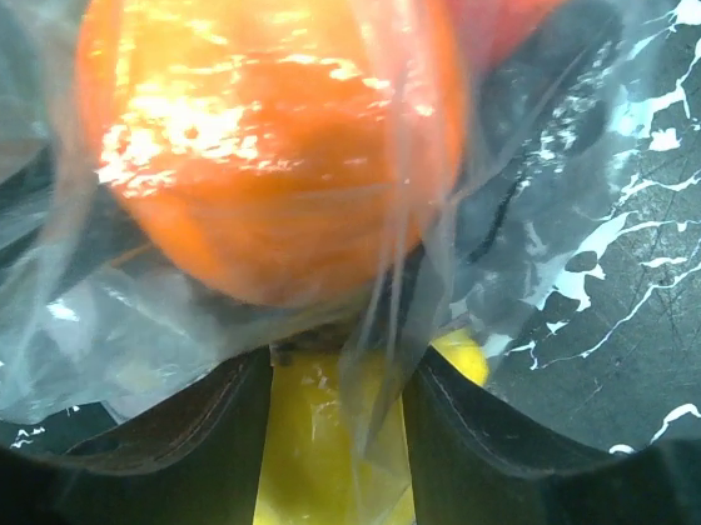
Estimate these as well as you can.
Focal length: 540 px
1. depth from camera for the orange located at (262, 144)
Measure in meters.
0.111 m.
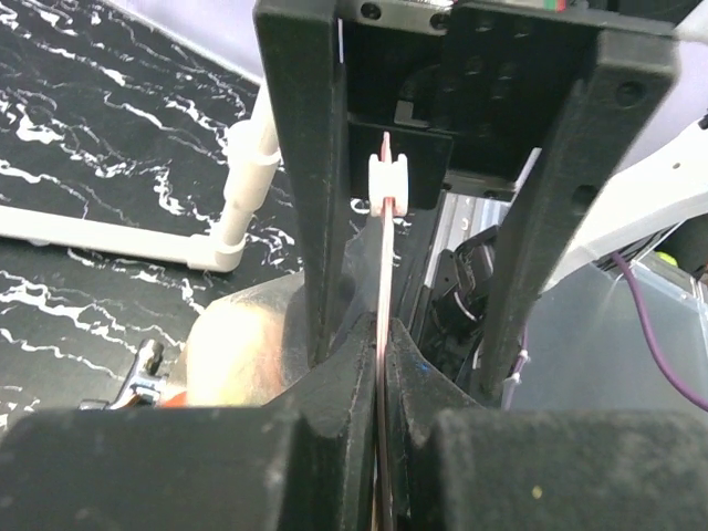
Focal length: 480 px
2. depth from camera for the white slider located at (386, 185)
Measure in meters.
0.147 m.
